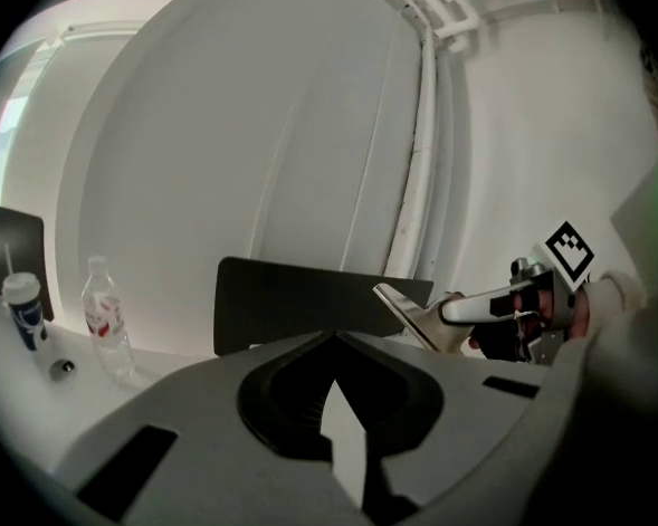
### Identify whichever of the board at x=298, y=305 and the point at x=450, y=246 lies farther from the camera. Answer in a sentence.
It's the point at x=450, y=246.

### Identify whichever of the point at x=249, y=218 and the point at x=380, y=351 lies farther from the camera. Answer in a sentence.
It's the point at x=249, y=218.

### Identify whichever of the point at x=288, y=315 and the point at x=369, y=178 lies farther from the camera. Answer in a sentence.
It's the point at x=369, y=178.

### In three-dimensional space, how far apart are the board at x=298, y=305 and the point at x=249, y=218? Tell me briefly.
Approximately 9.6 inches.

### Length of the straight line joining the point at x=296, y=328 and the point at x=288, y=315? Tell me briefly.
About 1.9 inches apart.

